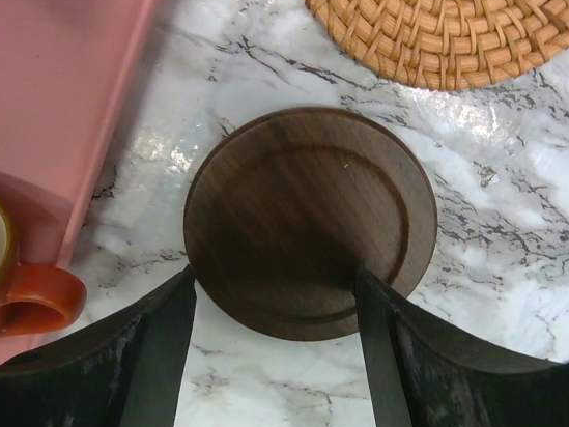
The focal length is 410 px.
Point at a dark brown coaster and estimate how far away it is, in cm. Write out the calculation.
Pixel: (310, 194)
Endpoints: (207, 293), (408, 152)
Span in pixels = √((408 − 207)² + (293 − 152)²) = 246 px
True span ≈ 8.7 cm
Depth = focal length × true span / span in pixels = 410 × 8.7 / 246 = 14.5 cm
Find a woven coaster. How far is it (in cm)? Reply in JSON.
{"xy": [434, 32], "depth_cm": 12.0}
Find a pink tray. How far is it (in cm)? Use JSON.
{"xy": [50, 48], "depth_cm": 12.3}
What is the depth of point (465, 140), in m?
0.138
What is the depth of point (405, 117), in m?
0.135
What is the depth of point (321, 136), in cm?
13.2
